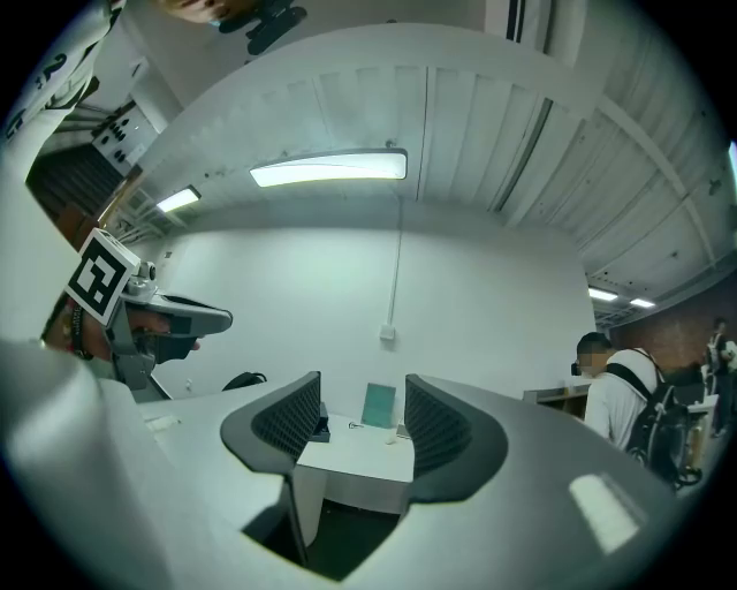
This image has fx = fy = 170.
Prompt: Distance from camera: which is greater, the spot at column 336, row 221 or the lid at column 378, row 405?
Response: The spot at column 336, row 221.

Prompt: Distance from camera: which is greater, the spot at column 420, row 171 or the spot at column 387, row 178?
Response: The spot at column 420, row 171.

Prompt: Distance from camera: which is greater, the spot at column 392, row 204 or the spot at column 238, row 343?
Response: The spot at column 392, row 204.

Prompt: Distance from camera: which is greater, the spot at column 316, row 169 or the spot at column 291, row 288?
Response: The spot at column 291, row 288.

